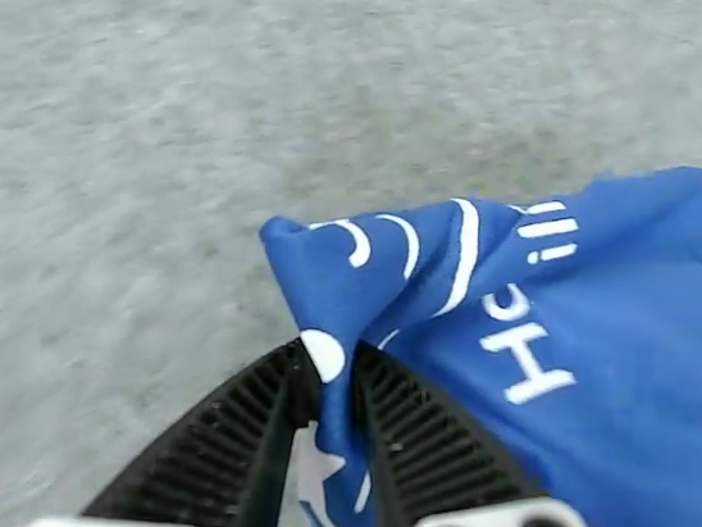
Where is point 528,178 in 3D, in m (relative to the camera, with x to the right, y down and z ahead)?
(0.104, -0.050, 0.343)

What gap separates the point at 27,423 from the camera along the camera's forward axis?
254mm

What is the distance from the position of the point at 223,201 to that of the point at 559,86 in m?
0.22

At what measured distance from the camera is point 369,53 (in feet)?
1.15

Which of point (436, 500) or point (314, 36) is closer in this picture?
point (436, 500)

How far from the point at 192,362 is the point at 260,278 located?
0.05 metres

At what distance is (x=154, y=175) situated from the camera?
11.85 inches

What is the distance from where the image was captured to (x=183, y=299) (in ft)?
0.94

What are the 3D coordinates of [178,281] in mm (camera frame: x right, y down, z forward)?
(-85, 9, 288)

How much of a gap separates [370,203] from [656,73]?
225mm

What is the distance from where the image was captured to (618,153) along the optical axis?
36.2 cm

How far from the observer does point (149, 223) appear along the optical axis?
0.961 ft

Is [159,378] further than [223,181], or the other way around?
[223,181]

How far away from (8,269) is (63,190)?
0.149 ft

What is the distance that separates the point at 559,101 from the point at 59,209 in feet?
0.96

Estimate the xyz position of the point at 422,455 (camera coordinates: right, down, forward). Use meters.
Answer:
(0.011, 0.030, 0.092)

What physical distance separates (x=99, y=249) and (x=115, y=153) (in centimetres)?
5.2

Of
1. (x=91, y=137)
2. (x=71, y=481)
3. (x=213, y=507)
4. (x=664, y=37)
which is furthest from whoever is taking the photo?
(x=664, y=37)

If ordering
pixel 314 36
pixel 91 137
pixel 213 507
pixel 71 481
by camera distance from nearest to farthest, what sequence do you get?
pixel 213 507 → pixel 71 481 → pixel 91 137 → pixel 314 36

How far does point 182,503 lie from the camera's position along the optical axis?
8.2 cm

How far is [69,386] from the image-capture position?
26.2cm

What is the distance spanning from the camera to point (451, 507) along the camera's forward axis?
8.2 cm

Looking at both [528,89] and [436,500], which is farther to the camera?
[528,89]
